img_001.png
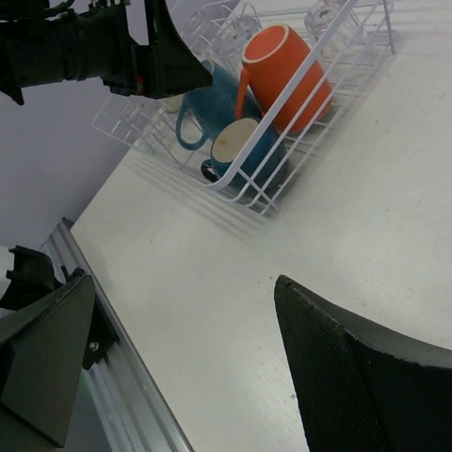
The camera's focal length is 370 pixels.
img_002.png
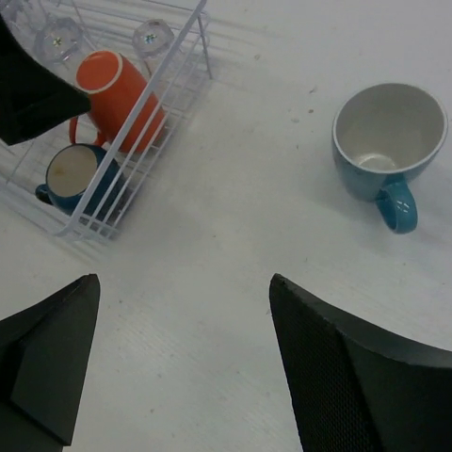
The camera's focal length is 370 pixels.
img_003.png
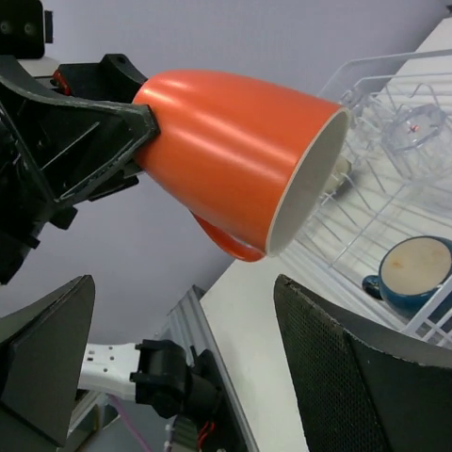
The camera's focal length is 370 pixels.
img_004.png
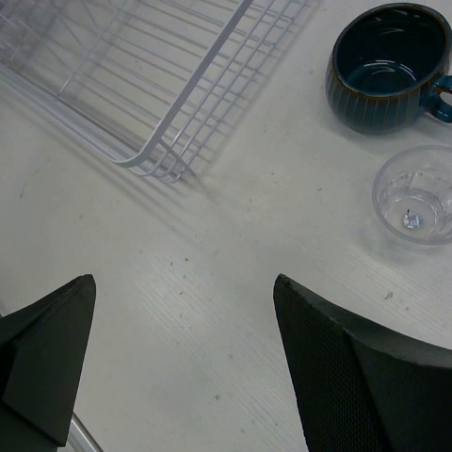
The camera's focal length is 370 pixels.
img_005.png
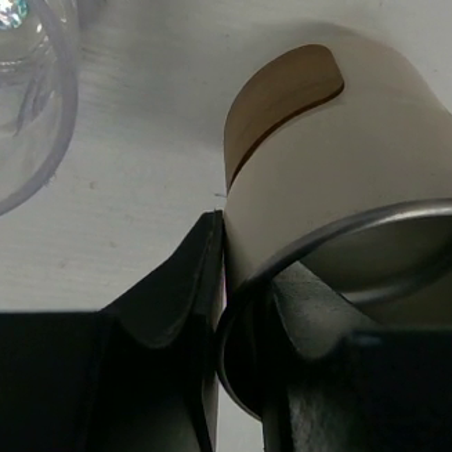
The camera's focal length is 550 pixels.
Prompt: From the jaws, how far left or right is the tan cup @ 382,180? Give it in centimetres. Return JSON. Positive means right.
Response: {"right_cm": 2.8}

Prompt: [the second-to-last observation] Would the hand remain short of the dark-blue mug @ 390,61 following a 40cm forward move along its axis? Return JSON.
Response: {"value": false}

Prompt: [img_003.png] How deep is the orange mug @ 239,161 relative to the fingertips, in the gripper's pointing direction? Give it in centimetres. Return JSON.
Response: {"value_cm": 4.4}

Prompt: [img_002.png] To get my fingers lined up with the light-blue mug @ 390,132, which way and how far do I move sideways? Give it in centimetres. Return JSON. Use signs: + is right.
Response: {"right_cm": 18.9}

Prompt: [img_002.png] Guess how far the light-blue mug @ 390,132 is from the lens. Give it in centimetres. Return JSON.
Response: {"value_cm": 33.8}

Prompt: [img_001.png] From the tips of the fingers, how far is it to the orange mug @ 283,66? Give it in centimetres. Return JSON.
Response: {"value_cm": 32.1}

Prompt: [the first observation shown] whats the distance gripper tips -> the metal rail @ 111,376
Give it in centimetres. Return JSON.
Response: {"value_cm": 38.8}

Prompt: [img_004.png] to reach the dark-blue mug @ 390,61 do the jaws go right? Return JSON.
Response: {"value": true}

